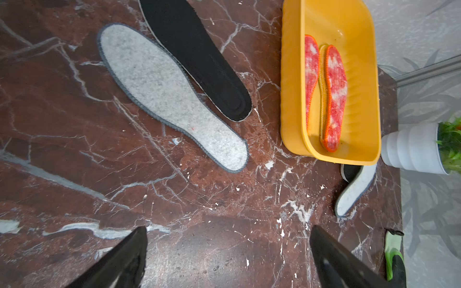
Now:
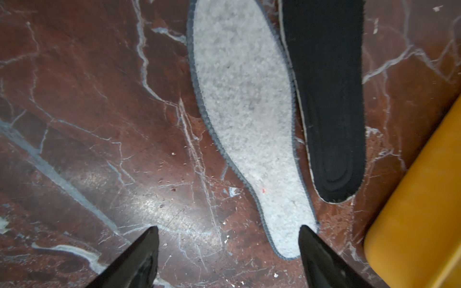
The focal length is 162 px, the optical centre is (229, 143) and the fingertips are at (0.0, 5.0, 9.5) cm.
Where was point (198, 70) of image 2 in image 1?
[117, 75]
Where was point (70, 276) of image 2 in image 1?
[81, 248]
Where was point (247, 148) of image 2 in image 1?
[169, 107]
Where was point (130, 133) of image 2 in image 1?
[89, 127]
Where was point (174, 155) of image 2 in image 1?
[124, 131]
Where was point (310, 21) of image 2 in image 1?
[171, 30]
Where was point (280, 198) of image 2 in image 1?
[207, 131]
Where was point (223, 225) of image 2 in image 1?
[181, 166]
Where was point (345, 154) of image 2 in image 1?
[233, 91]
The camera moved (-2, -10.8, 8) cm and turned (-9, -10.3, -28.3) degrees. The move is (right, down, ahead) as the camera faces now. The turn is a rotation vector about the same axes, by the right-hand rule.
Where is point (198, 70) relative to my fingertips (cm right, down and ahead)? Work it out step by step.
Match in image 1: (117, 75)
Lens distortion: small
With the camera's turn undone = (117, 75) rotated by (9, 10.3, 28.3) degrees = (196, 10)
Disparity in y = 10 - 70 = -60 px
Pixels from centre = 10 - 143 = -133 px
Depth = (focal length * move down - pixels from centre * move ahead) / disparity = (162 * (-10.8) - (-133) * 8) / (-60) = (-1749.6 - (-1064)) / (-60) = -685.6 / (-60) = 11.4 cm
Right of the camera: about -2.2 cm
Down from the camera: about -4.8 cm
Offset = (right, down, depth) - fingertips = (-2.2, -4.8, 11.4) - (0.0, 5.0, 9.5) = (-2.2, -9.8, 1.9) cm
Would the fingertips close on that exact spot? no
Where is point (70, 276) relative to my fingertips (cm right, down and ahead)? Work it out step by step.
Match in image 1: (81, 248)
Lens distortion: small
With the camera's turn undone = (81, 248) rotated by (9, 10.3, 28.3) degrees = (112, 145)
Disparity in y = 145 - 276 = -131 px
Pixels from centre = 145 - 143 = 2 px
Depth = (focal length * move down - pixels from centre * move ahead) / disparity = (162 * (-10.8) - 2 * 8) / (-131) = (-1749.6 - 16) / (-131) = -1765.6 / (-131) = 13.5 cm
Right of the camera: about -13.4 cm
Down from the camera: about 10.5 cm
Offset = (right, down, depth) - fingertips = (-13.4, 10.5, 13.5) - (0.0, 5.0, 9.5) = (-13.4, 5.5, 4.0) cm
Would the fingertips close on that exact spot? no
